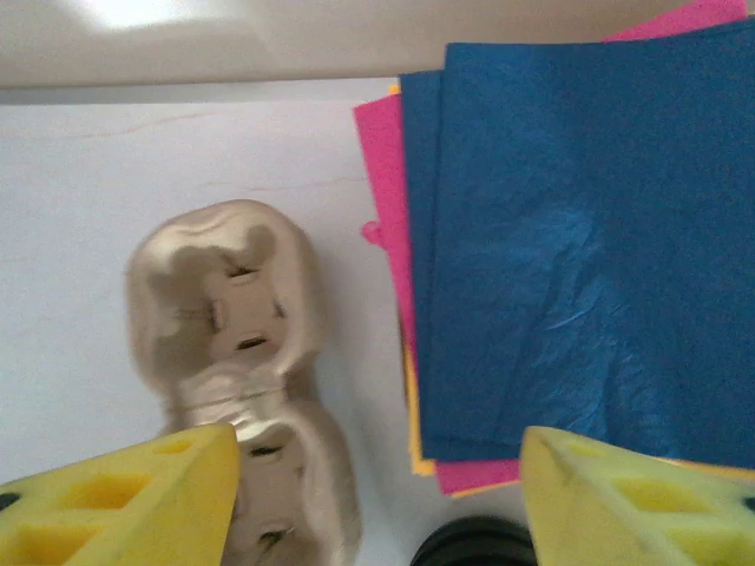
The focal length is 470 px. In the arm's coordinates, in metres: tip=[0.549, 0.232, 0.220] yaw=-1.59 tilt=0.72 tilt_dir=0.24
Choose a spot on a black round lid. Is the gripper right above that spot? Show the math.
Black round lid: pixel (478, 545)
Spot straight below the gripper: (438, 416)
Error right in the picture ~ 0.015 m
Error up in the picture ~ -0.057 m
Picture right, in the arm's axes = (cos(yaw), sin(yaw)) = (cos(-1.59), sin(-1.59)) = (-0.019, -1.000)
Picture up, in the arm's axes = (-sin(yaw), cos(yaw)) = (1.000, -0.019)
Move = error right * picture right + error up * picture up = 0.015 * (-0.019, -1.000) + (-0.057) * (1.000, -0.019) = (-0.057, -0.014) m
Goal = tip + move = (0.549, 0.232) + (-0.057, -0.014) = (0.492, 0.218) m
Distance to move = sqrt((-0.057)**2 + (-0.014)**2) = 0.059 m
Lined up (within 0.02 m)? 0.059 >= 0.02, so no
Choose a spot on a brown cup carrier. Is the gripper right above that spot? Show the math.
Brown cup carrier: pixel (236, 342)
Spot straight below the gripper: (438, 416)
Error right in the picture ~ -0.125 m
Error up in the picture ~ 0.039 m
Picture right, in the arm's axes = (cos(yaw), sin(yaw)) = (cos(-1.59), sin(-1.59)) = (-0.019, -1.000)
Picture up, in the arm's axes = (-sin(yaw), cos(yaw)) = (1.000, -0.019)
Move = error right * picture right + error up * picture up = -0.125 * (-0.019, -1.000) + 0.039 * (1.000, -0.019) = (0.041, 0.124) m
Goal = tip + move = (0.549, 0.232) + (0.041, 0.124) = (0.590, 0.356) m
Distance to move = sqrt(0.041**2 + 0.124**2) = 0.131 m
Lined up (within 0.02 m)? 0.131 >= 0.02, so no
